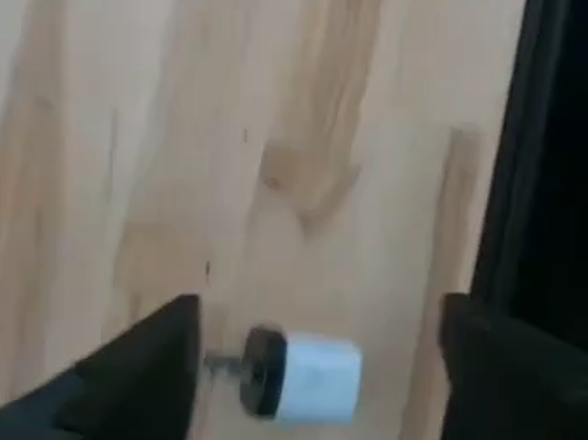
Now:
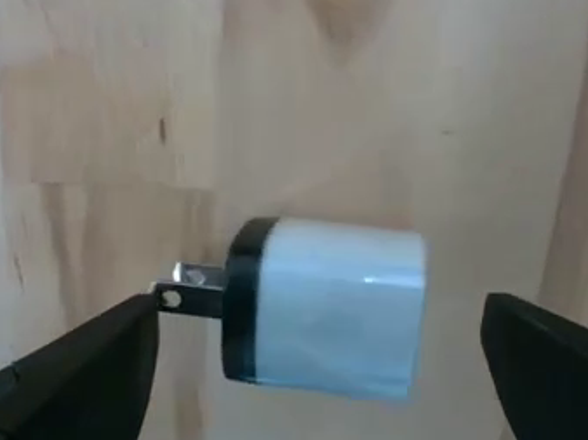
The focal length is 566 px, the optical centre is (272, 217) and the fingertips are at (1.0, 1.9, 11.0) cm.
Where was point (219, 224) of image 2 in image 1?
[231, 326]
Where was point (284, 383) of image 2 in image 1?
[293, 417]
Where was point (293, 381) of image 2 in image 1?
[297, 415]
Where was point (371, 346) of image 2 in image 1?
[332, 398]
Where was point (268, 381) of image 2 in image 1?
[284, 416]
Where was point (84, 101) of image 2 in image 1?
[167, 248]
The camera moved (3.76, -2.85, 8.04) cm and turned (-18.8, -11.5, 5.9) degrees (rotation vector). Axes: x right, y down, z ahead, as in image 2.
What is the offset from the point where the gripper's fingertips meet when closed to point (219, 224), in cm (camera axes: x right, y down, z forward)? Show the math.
Match in image 1: (231, 326)
Lens distortion: small
Corrected for the turn = (231, 326) rotated by (18.8, 11.5, -5.9) degrees = (348, 136)
Disparity in x = 348 - 219 = 129 px
Pixels from centre = 348 - 272 = 76 px
Depth = (focal length × move right - pixels from centre × move ahead) / disparity = (566 × 3.76 - 76 × 8.04) / 129 = (2128.16 - 611.04) / 129 = 1517.12 / 129 = 11.8 cm
Right of the camera = (x - centre x) × depth / focal length = (219 - 272) × 11.8 / 566 = -1.1 cm
Down from the camera = (y - centre y) × depth / focal length = (224 - 217) × 11.8 / 566 = 0.1 cm
Offset = (right, down, depth) - fingertips = (-1.1, 0.1, 11.8) - (1.0, 1.9, 11.0) = (-2.1, -1.8, 0.8) cm
If I closed now, would that point be between the fingertips? maybe
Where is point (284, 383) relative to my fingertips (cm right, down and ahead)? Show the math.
Match in image 1: (293, 417)
Lens distortion: small
Corrected for the turn = (293, 417) rotated by (18.8, 11.5, -5.9) degrees = (416, 217)
Disparity in y = 217 - 383 = -166 px
Pixels from centre = 217 - 217 = 0 px
Depth = (focal length × move down - pixels from centre × move ahead) / disparity = (566 × (-2.85) - 0 × 8.04) / (-166) = (-1613.1 - 0) / (-166) = -1613.1 / (-166) = 9.7 cm
Right of the camera = (x - centre x) × depth / focal length = (284 - 272) × 9.7 / 566 = 0.2 cm
Down from the camera = (y - centre y) × depth / focal length = (383 - 217) × 9.7 / 566 = 2.8 cm
Offset = (right, down, depth) - fingertips = (0.2, 2.8, 9.7) - (1.0, 1.9, 11.0) = (-0.8, 0.9, -1.3) cm
If I closed now, would that point be between the fingertips? yes
